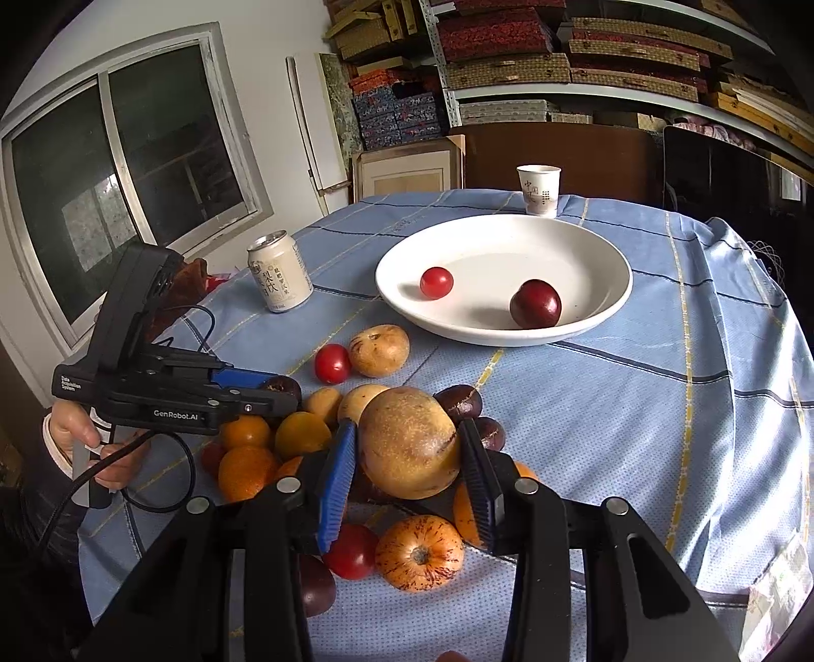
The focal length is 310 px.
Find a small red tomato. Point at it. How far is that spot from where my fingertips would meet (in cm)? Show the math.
Where the fingertips would meet: at (411, 433), depth ≈ 12.9 cm
Small red tomato: at (436, 283), depth ≈ 28.6 cm
Forward = object depth - fingertip depth = 28.6 - 12.9 = 15.7 cm
Right of the fingertips ≈ 2.4 cm
Down from the fingertips ≈ -9.5 cm
Distance = √(forward² + right² + down²) = √(15.7² + 2.4² + (-9.5)²) = 18.5 cm
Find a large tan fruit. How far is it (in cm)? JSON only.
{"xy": [410, 441], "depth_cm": 10.4}
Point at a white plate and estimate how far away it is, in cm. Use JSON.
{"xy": [601, 245], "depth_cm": 28.7}
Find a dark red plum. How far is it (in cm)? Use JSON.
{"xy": [535, 304], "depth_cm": 21.5}
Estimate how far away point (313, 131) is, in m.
1.29
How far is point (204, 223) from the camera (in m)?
1.13
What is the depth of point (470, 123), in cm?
113.3
